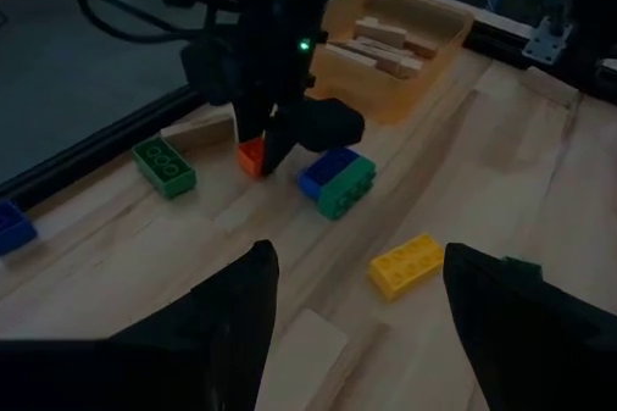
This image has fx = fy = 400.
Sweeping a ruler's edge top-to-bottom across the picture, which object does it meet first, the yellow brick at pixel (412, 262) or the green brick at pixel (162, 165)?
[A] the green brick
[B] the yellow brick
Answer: A
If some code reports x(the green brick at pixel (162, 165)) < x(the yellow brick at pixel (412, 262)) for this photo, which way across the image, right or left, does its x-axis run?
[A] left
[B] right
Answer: B
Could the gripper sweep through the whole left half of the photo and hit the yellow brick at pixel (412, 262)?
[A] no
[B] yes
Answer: A
